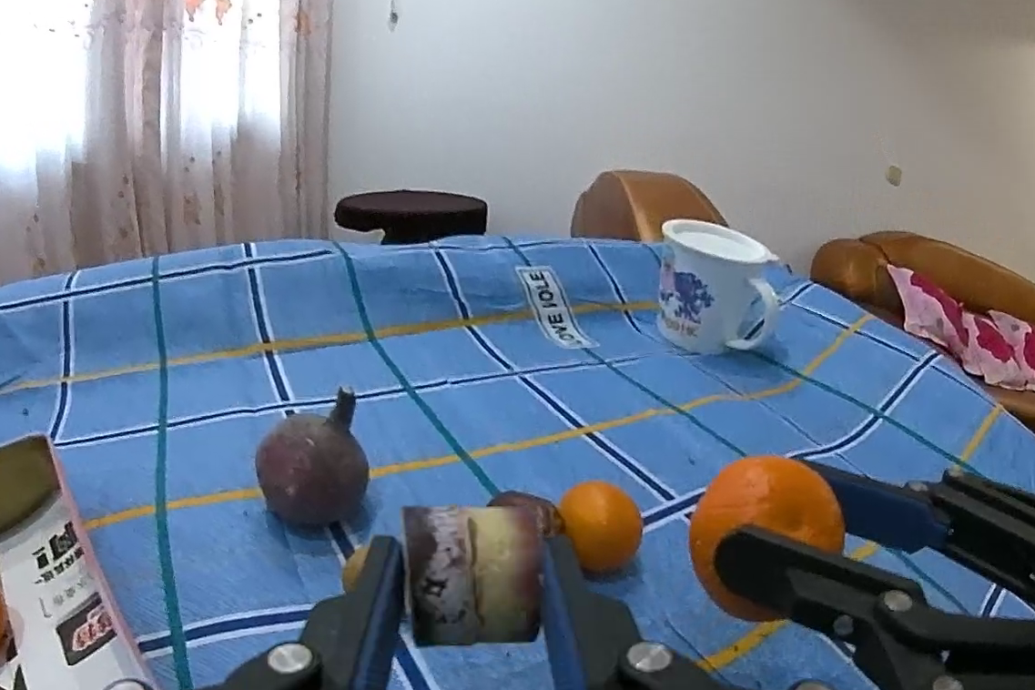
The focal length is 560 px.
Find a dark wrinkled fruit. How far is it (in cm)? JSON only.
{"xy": [311, 465], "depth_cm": 21.6}
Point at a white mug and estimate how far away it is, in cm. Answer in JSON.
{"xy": [711, 280], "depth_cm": 41.0}
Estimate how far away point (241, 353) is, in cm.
36.9
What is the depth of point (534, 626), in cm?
11.3
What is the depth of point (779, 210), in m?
2.266
